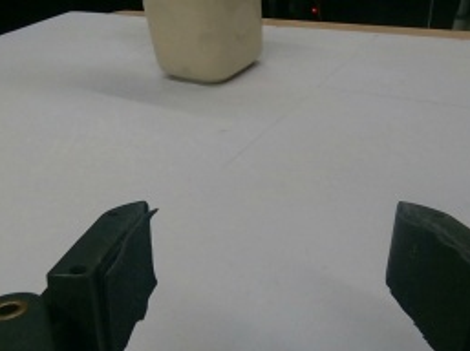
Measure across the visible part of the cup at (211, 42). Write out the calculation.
True size ≈ 9.4 cm
Edges: (152, 42), (260, 42)
Apparent size = 260 − 152 = 108 px
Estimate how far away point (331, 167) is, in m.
0.229
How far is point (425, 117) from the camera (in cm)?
26.3
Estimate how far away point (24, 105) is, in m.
0.350
